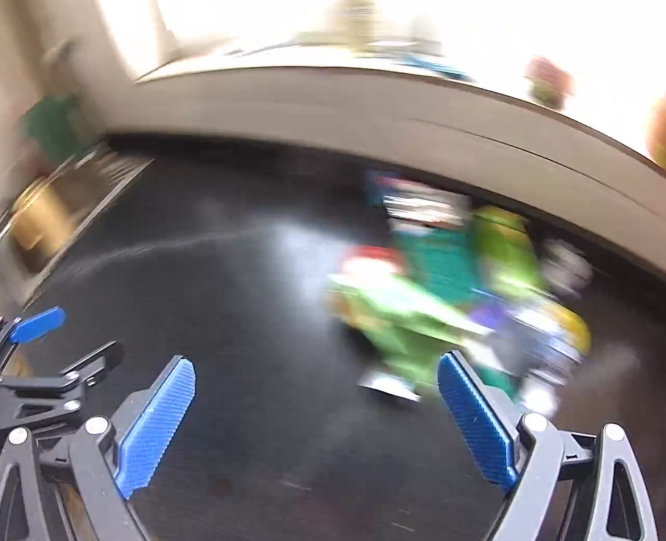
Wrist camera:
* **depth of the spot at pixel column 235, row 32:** 39.3 cm
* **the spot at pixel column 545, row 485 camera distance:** 4.7 cm
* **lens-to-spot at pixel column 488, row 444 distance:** 7.1 cm
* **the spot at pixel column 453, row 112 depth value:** 31.0 cm
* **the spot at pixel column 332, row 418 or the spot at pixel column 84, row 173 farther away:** The spot at pixel column 84, row 173
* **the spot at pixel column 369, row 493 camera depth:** 23.2 cm
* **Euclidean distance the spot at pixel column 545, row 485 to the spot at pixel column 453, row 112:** 35.8 cm
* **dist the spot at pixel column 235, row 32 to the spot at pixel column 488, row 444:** 57.6 cm
